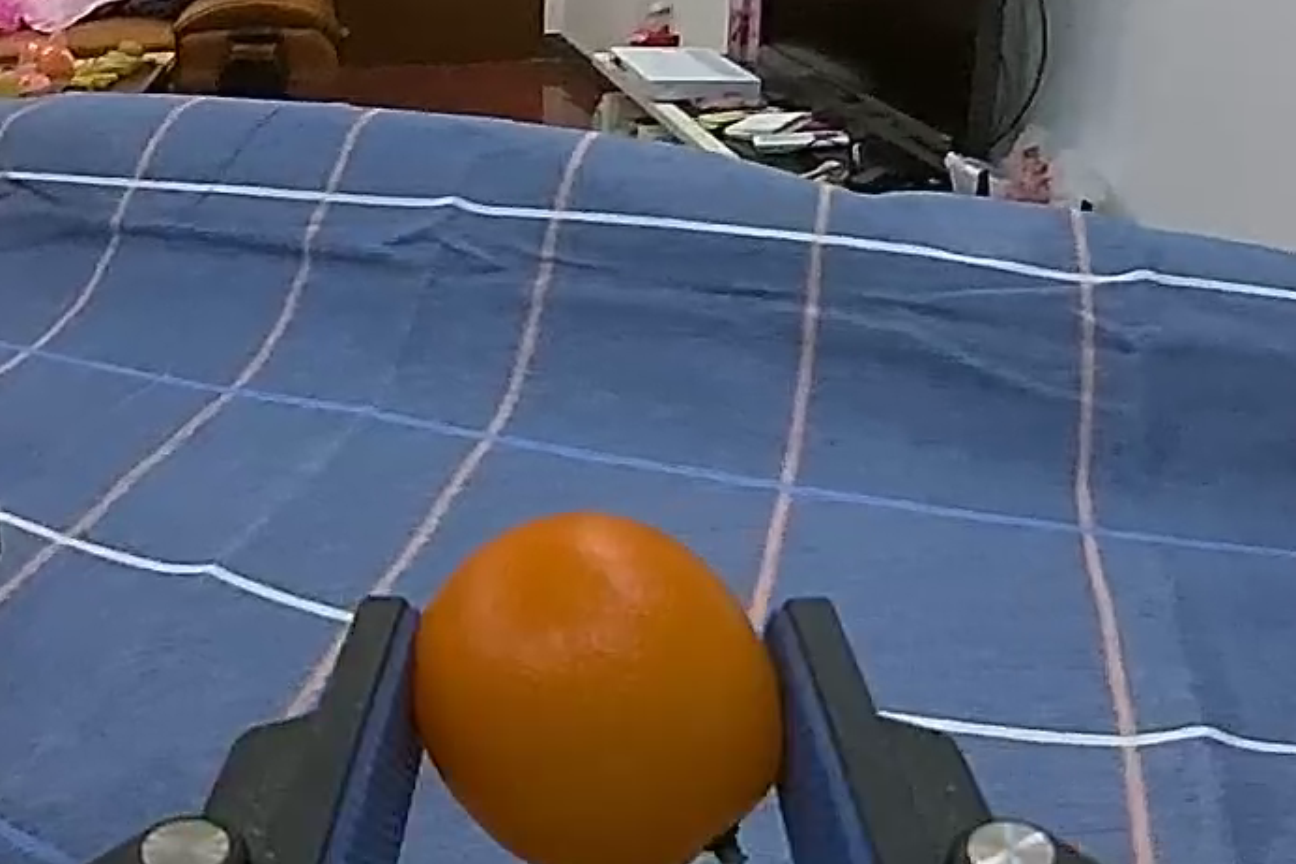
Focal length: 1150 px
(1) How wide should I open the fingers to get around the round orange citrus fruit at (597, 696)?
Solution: Approximately 33 mm
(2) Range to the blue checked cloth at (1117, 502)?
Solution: Approximately 315 mm
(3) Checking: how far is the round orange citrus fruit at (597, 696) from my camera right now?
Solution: Approximately 101 mm
